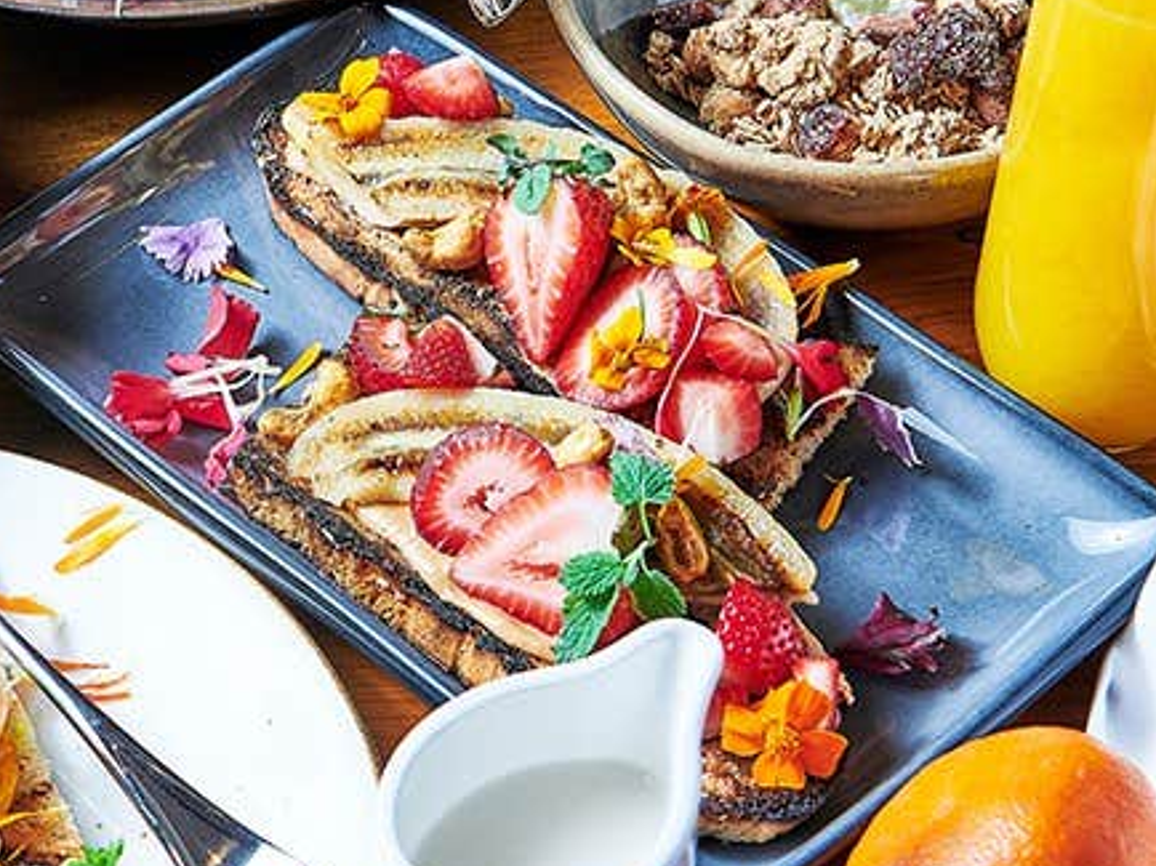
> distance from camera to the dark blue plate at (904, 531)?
32.5 inches
